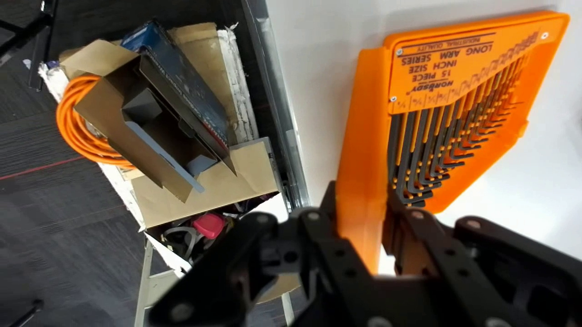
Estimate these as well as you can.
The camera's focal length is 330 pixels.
Tell me how far into the scene the spot at pixel (241, 88) sits, measured from the camera. (in m)
The spot at pixel (241, 88) sits about 1.266 m away.
Is the separation between the spot at pixel (230, 179) and the camera under 2.6 m?
yes
Quick one: depth of the spot at pixel (382, 219)? (in m)
Close to 0.143 m.
Estimate the real-world distance between the spot at pixel (241, 88) and the spot at pixel (319, 148). (in m)
I'd say 1.038 m.
Please determine how far apart the spot at pixel (342, 24) and the spot at pixel (440, 79) are. (in m)
They're about 0.085 m apart.
Work out how far the spot at pixel (382, 219) is from the spot at pixel (230, 179). (in m)
About 0.998 m apart.
Which one is deeper in the image, the spot at pixel (342, 24) or the spot at pixel (55, 281)?
The spot at pixel (55, 281) is farther.
What distance separates the spot at pixel (319, 148) from the camera? (in m)
Maybe 0.289 m.
